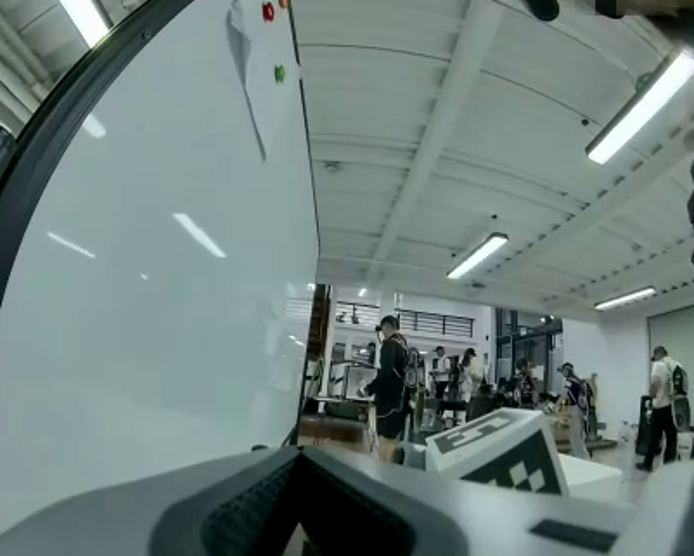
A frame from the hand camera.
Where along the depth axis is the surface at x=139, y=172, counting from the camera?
The range from the camera to the surface at x=139, y=172 is 130 mm.
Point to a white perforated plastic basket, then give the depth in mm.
There isn't a white perforated plastic basket in this view.
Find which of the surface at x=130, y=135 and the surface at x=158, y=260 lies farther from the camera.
From the camera's viewpoint, the farther of the surface at x=130, y=135 and the surface at x=158, y=260 is the surface at x=158, y=260.
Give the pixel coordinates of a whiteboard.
x=146, y=284
